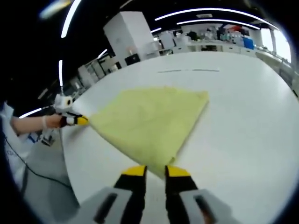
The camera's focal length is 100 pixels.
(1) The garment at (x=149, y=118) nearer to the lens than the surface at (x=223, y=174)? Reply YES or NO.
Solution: NO.
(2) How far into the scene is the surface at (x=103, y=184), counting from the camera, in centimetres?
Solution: About 13.4 centimetres.
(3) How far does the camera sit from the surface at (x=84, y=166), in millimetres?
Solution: About 179 millimetres.
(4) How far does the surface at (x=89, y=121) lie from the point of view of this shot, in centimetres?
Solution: About 32.5 centimetres.
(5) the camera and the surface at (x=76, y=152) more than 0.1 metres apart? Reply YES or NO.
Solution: YES.
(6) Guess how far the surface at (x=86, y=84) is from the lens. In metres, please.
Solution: About 4.545 metres.
